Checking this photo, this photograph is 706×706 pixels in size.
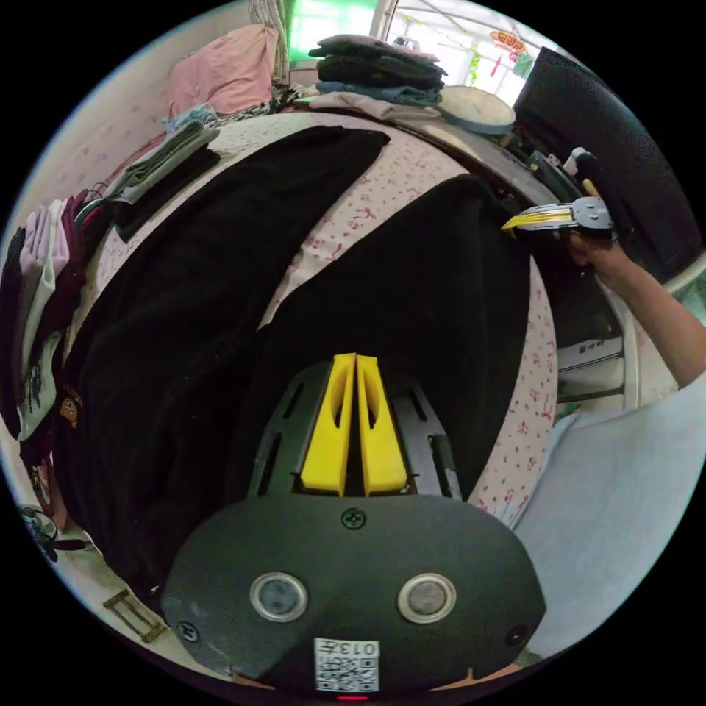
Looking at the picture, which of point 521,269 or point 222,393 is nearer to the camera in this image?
point 222,393

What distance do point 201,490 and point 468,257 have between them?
1.354 feet

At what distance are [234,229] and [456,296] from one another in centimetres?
29.7

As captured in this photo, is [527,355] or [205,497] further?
[527,355]

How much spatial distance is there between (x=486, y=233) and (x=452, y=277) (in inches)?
5.43

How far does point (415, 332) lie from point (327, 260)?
134 mm

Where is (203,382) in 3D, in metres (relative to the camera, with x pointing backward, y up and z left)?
(-0.161, -0.023, 0.143)

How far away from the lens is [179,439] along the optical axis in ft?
0.470

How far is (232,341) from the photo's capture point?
0.185 meters

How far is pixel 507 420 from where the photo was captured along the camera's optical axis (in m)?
0.210

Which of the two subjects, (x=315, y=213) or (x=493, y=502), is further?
(x=315, y=213)

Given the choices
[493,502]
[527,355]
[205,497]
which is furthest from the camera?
[527,355]

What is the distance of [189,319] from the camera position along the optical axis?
0.574ft

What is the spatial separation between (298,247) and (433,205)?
21.5cm

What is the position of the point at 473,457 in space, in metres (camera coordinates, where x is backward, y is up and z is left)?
(-0.185, -0.107, -0.125)

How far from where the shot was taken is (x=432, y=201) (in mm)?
256

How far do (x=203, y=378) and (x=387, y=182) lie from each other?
40.8cm

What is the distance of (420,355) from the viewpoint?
0.655 ft

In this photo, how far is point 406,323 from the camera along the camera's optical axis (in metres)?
0.205

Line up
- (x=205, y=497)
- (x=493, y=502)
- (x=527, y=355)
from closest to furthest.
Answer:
(x=205, y=497) < (x=493, y=502) < (x=527, y=355)

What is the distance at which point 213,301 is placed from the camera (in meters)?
0.188

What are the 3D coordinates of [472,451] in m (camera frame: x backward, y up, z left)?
(-0.186, -0.100, -0.123)

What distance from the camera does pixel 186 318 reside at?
174 mm
